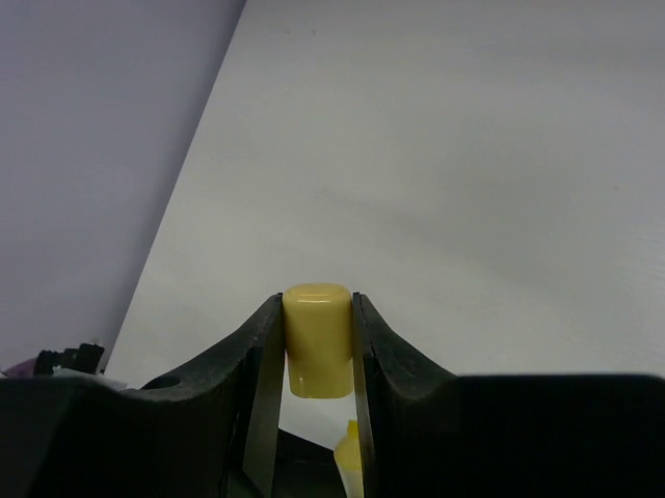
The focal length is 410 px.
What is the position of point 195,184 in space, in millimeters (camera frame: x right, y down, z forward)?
(-200, -98, 592)

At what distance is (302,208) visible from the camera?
45.0cm

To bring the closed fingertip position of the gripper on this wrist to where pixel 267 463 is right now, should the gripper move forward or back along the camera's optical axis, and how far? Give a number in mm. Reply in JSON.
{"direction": "back", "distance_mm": 49}

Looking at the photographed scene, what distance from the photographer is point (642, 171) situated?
268 millimetres

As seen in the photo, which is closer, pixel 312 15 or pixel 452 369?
pixel 452 369

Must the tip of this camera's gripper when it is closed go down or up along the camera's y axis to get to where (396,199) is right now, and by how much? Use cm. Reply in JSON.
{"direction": "up", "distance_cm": 6.7}

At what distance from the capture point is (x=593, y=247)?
0.28 m

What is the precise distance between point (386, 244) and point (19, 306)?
0.51 metres

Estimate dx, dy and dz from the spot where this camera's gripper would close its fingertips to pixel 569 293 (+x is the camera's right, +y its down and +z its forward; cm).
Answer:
(16.5, 0.9, 12.8)

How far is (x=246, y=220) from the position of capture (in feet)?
1.65

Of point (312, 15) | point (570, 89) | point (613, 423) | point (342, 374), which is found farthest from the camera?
point (312, 15)

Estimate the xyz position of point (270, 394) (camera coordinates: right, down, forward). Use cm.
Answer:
(-1.6, 3.7, 10.5)

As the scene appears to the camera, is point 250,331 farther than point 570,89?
No

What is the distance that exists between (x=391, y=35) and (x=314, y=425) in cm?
40.0

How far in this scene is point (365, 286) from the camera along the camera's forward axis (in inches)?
14.84

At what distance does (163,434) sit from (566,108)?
13.74 inches

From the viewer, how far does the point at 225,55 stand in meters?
0.63

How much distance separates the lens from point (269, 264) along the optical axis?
0.46m

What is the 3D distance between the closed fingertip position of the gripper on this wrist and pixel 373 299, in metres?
0.22

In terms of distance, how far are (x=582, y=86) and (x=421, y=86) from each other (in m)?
0.14

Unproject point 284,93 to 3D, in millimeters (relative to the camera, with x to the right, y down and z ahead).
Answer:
(-64, -200, 517)

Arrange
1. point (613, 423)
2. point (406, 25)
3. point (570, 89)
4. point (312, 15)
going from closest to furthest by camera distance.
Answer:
point (613, 423), point (570, 89), point (406, 25), point (312, 15)

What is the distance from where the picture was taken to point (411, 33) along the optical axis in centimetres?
41.5

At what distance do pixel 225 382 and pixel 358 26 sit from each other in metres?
0.48

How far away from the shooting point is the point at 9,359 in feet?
1.82

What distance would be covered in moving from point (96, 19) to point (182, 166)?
8.61 inches

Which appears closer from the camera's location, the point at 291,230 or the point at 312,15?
the point at 291,230
